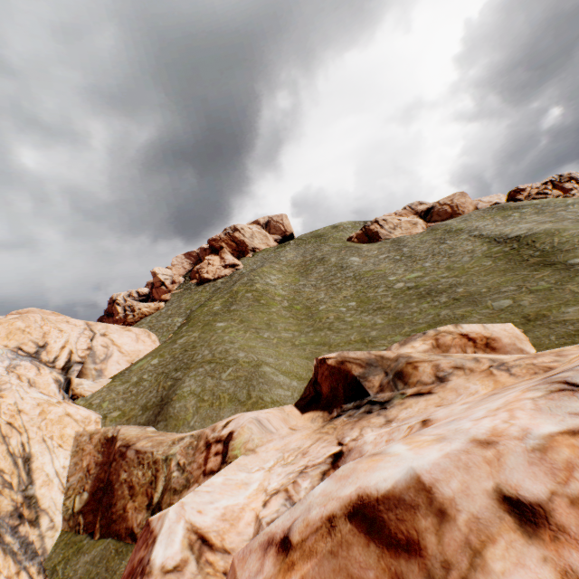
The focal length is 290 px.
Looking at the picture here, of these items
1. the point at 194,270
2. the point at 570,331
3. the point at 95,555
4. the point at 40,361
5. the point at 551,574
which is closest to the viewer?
the point at 551,574

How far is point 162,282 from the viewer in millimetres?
79125

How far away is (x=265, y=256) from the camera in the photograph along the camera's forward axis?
75.3 meters

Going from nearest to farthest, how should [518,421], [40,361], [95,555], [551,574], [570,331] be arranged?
[551,574]
[518,421]
[95,555]
[570,331]
[40,361]

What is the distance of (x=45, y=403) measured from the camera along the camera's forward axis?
1681 cm

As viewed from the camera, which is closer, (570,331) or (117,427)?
(570,331)

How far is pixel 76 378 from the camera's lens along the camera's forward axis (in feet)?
78.6

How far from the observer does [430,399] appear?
31.2ft

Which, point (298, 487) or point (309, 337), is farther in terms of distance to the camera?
point (309, 337)

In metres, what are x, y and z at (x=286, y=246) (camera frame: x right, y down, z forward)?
(-0.86, -11.74, 79.06)

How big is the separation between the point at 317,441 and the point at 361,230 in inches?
2387

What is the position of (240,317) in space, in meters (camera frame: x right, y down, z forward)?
(-5.41, 3.03, 31.78)

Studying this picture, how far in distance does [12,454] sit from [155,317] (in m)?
50.4

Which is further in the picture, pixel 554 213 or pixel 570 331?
pixel 554 213

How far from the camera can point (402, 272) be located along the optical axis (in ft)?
119

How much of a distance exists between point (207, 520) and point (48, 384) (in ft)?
65.9

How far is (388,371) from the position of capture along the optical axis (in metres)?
12.6

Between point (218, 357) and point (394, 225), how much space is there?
172 feet

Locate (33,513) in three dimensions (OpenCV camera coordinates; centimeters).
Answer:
(-1094, 955, 1235)

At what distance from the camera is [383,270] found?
39875mm

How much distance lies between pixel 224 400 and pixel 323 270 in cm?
3551

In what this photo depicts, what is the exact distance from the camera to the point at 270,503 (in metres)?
7.09

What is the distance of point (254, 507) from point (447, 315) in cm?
1990
